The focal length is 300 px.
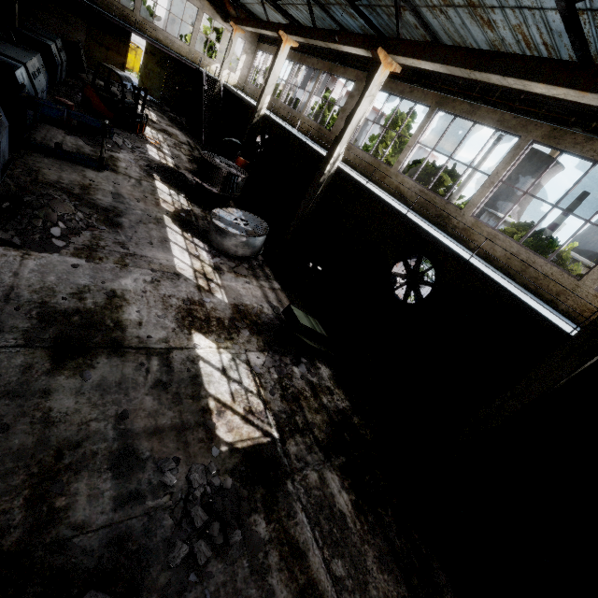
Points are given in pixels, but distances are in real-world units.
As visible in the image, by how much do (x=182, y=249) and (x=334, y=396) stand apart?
6.37 meters

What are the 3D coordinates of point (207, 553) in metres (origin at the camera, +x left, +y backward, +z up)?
(1.17, -3.85, -3.28)

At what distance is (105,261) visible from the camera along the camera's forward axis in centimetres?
729

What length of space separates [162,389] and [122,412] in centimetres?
75

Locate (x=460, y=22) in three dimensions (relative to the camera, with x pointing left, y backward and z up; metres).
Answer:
(-5.21, -9.67, 8.93)

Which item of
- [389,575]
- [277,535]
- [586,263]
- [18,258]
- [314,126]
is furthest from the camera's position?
[586,263]

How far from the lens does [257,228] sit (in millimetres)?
10664

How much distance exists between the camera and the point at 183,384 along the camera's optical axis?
5668 mm

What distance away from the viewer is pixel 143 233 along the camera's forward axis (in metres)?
9.05

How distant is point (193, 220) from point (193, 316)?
219 inches

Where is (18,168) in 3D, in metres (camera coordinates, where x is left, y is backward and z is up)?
(8.04, -8.56, 3.73)

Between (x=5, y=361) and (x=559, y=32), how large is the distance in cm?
1387

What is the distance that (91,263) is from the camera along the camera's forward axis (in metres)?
6.98

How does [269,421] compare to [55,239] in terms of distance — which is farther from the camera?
[55,239]

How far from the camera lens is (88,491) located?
12.5 feet

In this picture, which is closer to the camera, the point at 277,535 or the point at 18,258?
the point at 277,535

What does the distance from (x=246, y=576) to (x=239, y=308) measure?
5.68 metres

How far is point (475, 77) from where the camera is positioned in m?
7.95

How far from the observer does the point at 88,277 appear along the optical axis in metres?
6.61

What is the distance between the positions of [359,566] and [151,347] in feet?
17.1

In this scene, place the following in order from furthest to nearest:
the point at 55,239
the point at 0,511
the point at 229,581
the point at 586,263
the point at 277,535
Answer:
1. the point at 586,263
2. the point at 55,239
3. the point at 277,535
4. the point at 229,581
5. the point at 0,511

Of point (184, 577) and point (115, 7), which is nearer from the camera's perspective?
point (184, 577)

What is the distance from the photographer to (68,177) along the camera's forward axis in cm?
946
